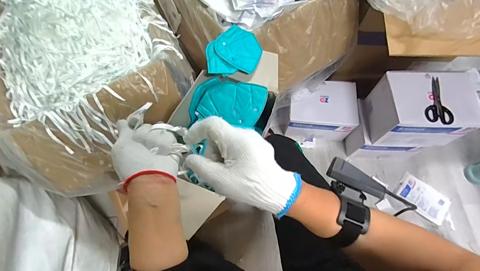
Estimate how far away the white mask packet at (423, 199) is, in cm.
103.0
